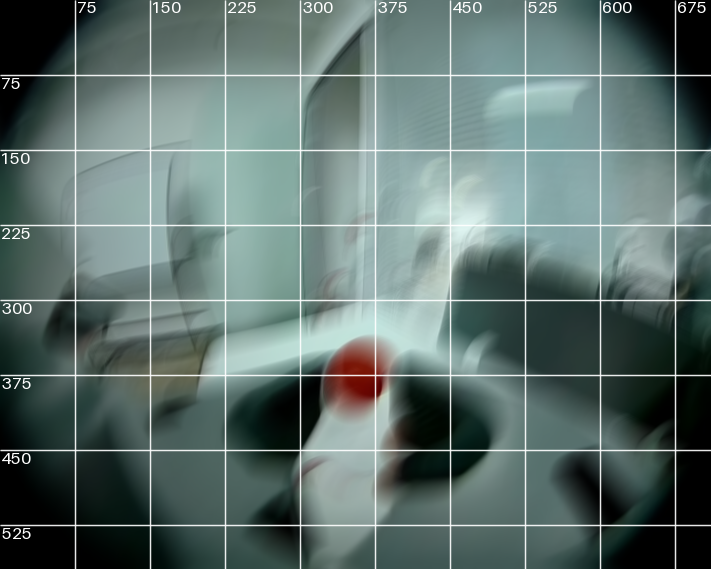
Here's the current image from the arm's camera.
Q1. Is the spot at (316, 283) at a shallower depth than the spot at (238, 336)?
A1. No.

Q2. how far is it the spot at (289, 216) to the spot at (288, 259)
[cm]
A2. Approximately 36 centimetres.

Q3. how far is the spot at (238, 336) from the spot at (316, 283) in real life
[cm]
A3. roughly 90 centimetres

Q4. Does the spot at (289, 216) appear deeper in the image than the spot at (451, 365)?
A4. Yes.

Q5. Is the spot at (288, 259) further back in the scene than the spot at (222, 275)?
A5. Yes.

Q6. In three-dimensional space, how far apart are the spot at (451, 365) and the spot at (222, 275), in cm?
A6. Approximately 144 centimetres.

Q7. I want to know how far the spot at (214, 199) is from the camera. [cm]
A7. I'd say 90 centimetres.

